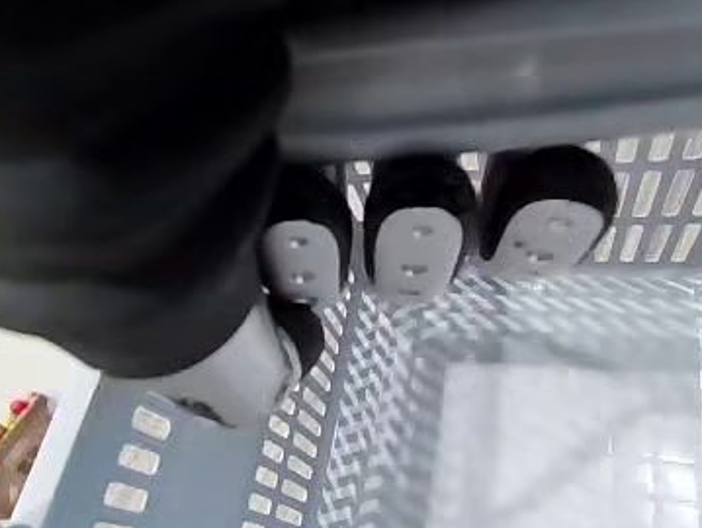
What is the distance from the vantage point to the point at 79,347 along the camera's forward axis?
0.242ft

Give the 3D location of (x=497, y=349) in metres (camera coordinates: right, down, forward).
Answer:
(0.085, 0.050, 0.347)

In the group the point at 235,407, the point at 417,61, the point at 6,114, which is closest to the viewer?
the point at 6,114

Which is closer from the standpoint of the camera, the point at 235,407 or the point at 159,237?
the point at 159,237

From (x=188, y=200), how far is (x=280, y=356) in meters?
0.049

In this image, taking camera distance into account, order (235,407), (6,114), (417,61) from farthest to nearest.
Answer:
(235,407) > (417,61) > (6,114)

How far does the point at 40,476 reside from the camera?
5.98 inches

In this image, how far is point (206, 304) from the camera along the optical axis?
7.3cm

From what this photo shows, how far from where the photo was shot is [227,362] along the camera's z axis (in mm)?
88

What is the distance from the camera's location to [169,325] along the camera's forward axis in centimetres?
7.3

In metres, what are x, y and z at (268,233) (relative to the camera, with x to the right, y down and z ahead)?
(-0.012, -0.004, 0.088)

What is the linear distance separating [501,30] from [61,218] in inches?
2.00

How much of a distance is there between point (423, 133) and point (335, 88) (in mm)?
12

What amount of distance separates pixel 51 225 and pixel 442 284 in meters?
0.063

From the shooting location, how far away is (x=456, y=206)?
3.35 inches

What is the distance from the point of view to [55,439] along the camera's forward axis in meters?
0.158

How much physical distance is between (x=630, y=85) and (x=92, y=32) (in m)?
0.054

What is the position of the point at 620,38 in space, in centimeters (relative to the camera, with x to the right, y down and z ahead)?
(2.8, -2.3, 6.6)

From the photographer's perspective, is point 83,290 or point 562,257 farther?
point 562,257

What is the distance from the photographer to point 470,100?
0.237 feet

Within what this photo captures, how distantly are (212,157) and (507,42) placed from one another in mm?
35

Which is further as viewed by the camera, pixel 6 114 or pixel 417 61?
pixel 417 61

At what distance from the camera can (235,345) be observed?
88 mm
